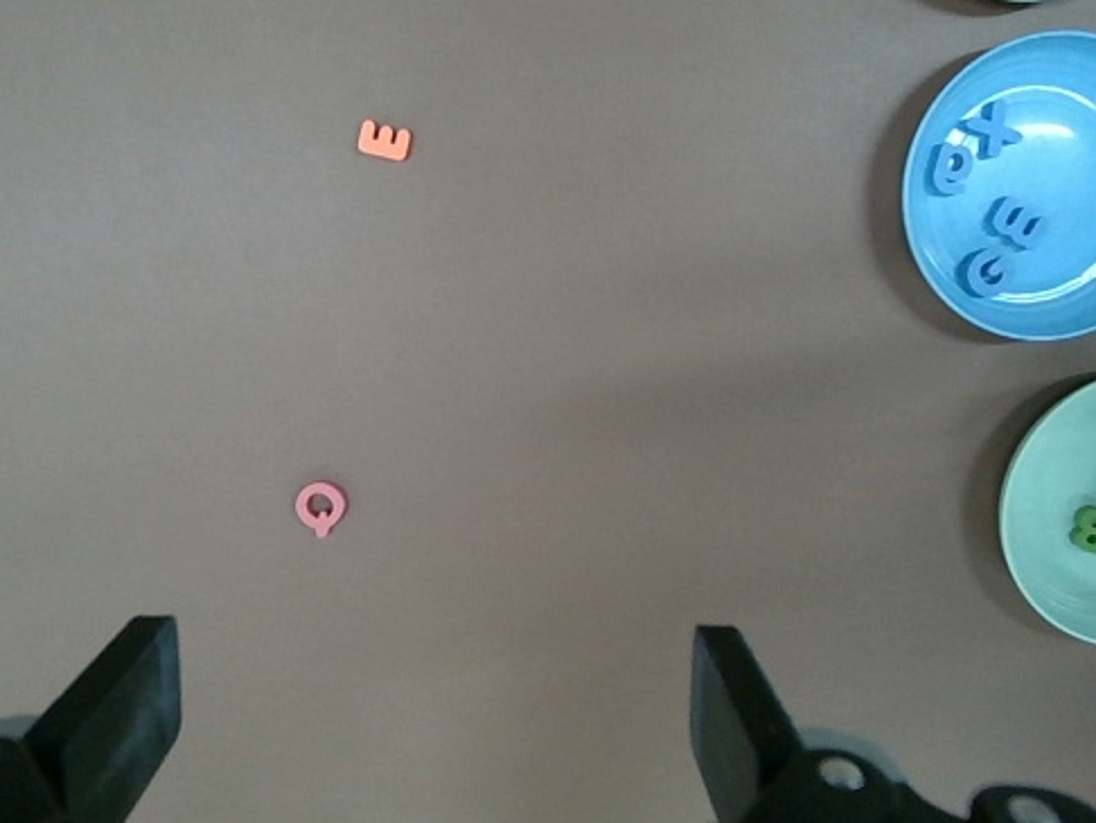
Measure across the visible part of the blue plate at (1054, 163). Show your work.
Physical size ≈ 19.8 cm
Edge pixels: (1052, 32), (1052, 339)
Size in the image = 339 − 32 = 307 px
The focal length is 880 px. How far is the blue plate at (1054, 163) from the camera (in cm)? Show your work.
Distance from the camera = focal length × physical size ÷ size in the image = 880 × 19.8 ÷ 307 = 56.8 cm
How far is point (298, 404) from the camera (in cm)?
59.5
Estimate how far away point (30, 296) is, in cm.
58.2
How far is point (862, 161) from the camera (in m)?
0.582
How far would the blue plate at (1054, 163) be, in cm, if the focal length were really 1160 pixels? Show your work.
Distance from the camera = focal length × physical size ÷ size in the image = 1160 × 19.8 ÷ 307 = 74.8 cm
